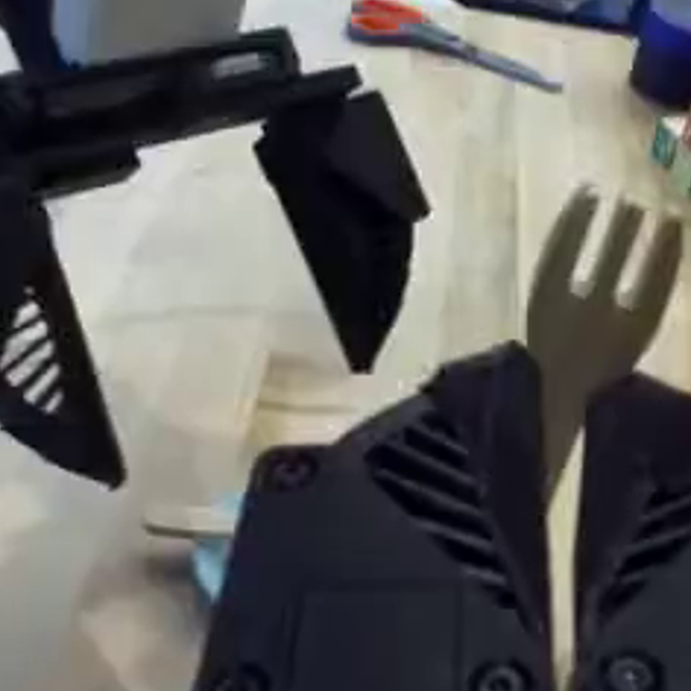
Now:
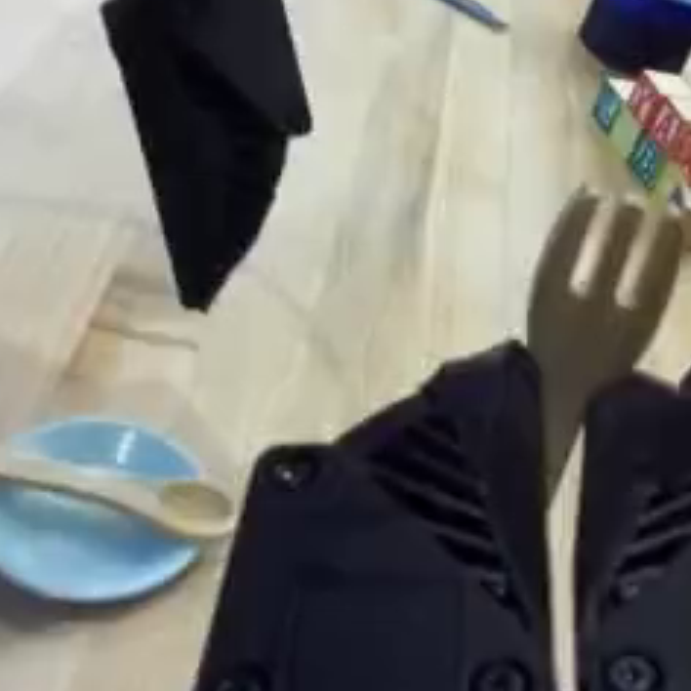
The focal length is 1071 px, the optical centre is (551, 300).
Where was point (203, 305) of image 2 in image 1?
[368, 373]
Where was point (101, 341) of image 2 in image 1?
[265, 416]
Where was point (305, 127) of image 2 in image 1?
[424, 213]
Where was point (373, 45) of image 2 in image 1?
[448, 126]
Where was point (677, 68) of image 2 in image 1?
out of view
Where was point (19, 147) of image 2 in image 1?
[173, 266]
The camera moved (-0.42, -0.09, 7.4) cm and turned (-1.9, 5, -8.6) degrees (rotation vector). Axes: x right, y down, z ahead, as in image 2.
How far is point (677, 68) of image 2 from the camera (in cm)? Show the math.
Same point in image 1: out of view, so can't triangulate
Estimated depth ≈ 87.8 cm
